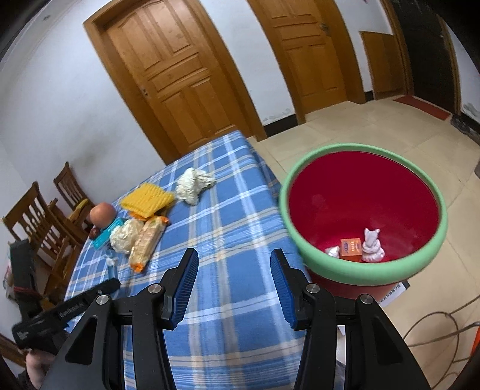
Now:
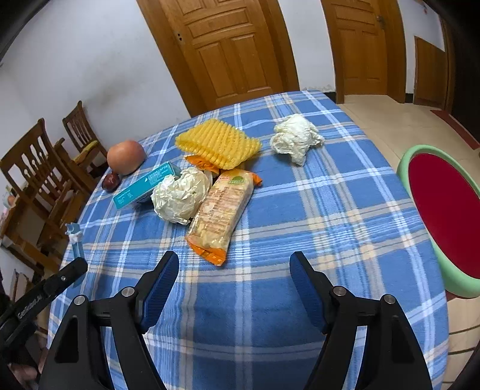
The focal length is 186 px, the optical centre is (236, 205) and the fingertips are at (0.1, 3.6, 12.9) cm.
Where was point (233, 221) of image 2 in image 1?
[148, 247]
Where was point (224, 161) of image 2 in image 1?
[144, 212]
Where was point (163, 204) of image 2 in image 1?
[114, 242]
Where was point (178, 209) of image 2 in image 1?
[122, 244]
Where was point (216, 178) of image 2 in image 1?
[144, 223]
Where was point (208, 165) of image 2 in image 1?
[139, 216]
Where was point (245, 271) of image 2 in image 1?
[154, 275]
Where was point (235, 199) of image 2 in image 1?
[149, 234]
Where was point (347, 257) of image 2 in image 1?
[204, 260]
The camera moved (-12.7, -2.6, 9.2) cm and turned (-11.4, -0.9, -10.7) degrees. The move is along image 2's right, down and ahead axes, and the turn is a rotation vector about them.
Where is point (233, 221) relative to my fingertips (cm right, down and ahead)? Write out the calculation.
In image 1: (148, 247)
Lens distortion: too large to triangulate
Estimated depth ≈ 16.1 cm
Right of the camera = (x - centre x) × depth / focal length = (233 - 236) × 16.1 / 186 = -0.3 cm
Down from the camera = (y - centre y) × depth / focal length = (221 - 205) × 16.1 / 186 = 1.4 cm
From the fingertips = (right, down, depth) - fingertips = (-0.3, 1.4, 16.1) - (0.1, 3.6, 12.9) = (-0.4, -2.2, 3.2) cm
Would the fingertips close on that exact spot? no
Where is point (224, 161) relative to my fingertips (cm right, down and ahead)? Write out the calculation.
In image 1: (144, 212)
Lens distortion: too large to triangulate
Estimated depth ≈ 18.0 cm
Right of the camera = (x - centre x) × depth / focal length = (224 - 236) × 18.0 / 186 = -1.2 cm
Down from the camera = (y - centre y) × depth / focal length = (161 - 205) × 18.0 / 186 = -4.3 cm
From the fingertips = (right, down, depth) - fingertips = (-1.2, -4.3, 18.0) - (0.1, 3.6, 12.9) = (-1.3, -7.9, 5.1) cm
Would the fingertips close on that exact spot? no
